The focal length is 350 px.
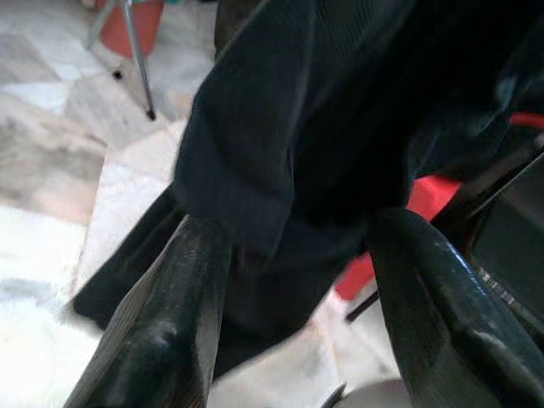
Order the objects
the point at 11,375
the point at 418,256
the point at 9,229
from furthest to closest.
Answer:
the point at 9,229 → the point at 11,375 → the point at 418,256

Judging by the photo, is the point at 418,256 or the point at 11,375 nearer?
the point at 418,256

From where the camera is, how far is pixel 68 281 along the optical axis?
75.4cm

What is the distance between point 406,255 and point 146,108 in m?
1.173

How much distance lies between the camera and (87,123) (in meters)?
1.023

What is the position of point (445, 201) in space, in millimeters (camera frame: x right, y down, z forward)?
(412, -7, 812)

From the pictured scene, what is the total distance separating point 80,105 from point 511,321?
1.218m

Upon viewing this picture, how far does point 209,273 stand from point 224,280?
0.036ft

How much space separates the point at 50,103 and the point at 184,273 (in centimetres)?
118.0

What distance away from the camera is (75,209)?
2.809 feet

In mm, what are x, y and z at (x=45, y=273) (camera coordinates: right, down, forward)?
(-487, 149, 748)

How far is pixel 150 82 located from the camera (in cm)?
124.5

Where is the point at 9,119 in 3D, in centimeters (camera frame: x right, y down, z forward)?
(-70.3, -22.6, 93.2)

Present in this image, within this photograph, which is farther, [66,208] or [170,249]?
[66,208]

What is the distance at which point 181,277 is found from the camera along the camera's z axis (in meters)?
0.063

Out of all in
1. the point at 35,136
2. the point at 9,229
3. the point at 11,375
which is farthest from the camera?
the point at 35,136

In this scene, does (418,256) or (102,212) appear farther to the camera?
(102,212)

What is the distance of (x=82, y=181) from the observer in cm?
90.7

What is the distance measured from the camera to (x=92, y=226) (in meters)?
0.845

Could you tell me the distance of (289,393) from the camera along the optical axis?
794 millimetres

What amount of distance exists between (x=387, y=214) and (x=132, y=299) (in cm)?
6.4

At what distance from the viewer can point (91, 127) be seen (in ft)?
3.341

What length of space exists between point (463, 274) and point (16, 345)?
826 mm
